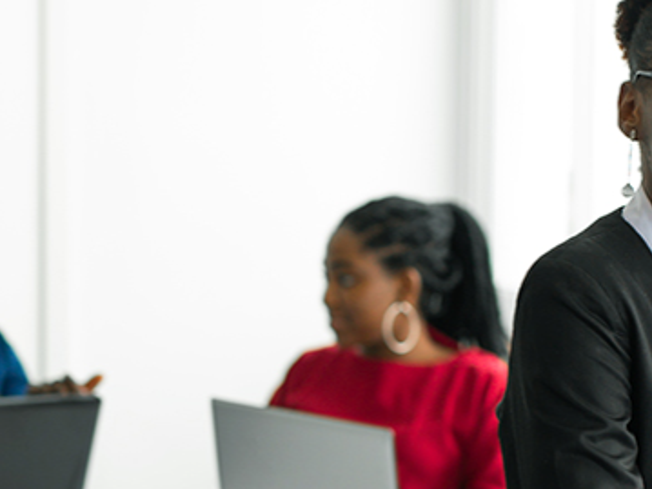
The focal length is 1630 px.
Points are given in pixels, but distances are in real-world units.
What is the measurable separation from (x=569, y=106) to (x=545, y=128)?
8 centimetres

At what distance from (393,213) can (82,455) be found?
0.70 m

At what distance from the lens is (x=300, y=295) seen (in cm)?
419

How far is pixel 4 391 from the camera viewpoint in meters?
2.56

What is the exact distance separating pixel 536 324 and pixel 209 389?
2.85m

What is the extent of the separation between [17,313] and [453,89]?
4.71ft

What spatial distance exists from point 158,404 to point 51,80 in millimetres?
821

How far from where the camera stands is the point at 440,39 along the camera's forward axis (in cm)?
440

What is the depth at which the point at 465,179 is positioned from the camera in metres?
4.41

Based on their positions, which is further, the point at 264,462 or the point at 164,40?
the point at 164,40

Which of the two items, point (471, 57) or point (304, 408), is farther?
point (471, 57)

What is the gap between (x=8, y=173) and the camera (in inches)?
140

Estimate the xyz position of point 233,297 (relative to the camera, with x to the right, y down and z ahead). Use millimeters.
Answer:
(-230, 129, 4031)

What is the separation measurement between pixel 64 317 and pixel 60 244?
0.55ft

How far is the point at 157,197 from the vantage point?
12.7ft

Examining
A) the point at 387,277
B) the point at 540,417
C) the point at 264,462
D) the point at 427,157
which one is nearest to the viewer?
the point at 540,417

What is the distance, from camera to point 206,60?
3961mm

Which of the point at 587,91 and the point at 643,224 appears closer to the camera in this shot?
the point at 643,224

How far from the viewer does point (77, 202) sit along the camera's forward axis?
370cm

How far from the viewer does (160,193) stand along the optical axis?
153 inches

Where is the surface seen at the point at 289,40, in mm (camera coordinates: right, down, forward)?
(-96, -508, 4131)

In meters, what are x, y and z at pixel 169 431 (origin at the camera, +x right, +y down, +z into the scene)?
(-0.37, 0.45, 3.90)

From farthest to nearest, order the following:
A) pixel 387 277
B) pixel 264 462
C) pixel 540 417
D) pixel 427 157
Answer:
pixel 427 157
pixel 387 277
pixel 264 462
pixel 540 417
